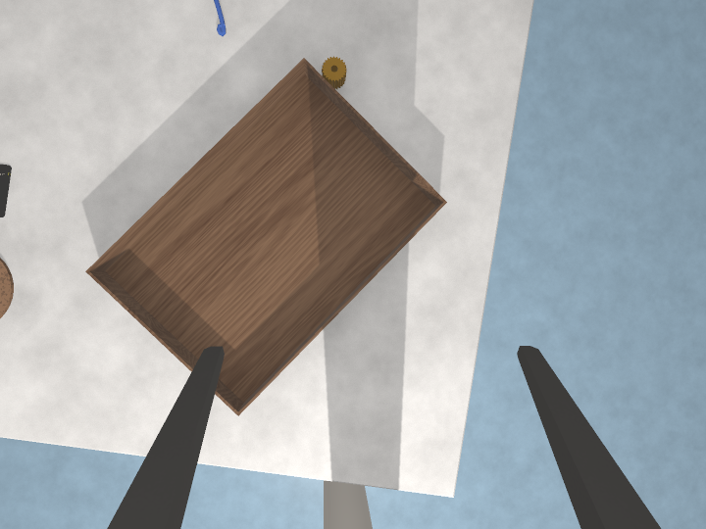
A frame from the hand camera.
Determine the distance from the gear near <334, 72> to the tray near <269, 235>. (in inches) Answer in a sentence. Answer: Measured in 3D, the distance from the gear near <334, 72> to the tray near <269, 235> is 7.3 in.
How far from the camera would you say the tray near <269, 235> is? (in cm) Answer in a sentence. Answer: Looking through the camera, the tray near <269, 235> is about 46.3 cm away.
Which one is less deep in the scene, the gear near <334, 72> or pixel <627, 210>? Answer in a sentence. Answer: Between the gear near <334, 72> and pixel <627, 210>, the one closer to the camera is the gear near <334, 72>.
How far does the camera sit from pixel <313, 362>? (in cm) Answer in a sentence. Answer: The z-distance from the camera to pixel <313, 362> is 46.9 cm.
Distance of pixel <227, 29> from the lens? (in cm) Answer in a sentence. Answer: Looking through the camera, pixel <227, 29> is about 46.4 cm away.
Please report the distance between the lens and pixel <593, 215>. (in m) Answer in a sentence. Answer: From the viewpoint of this photo, pixel <593, 215> is 1.307 m away.
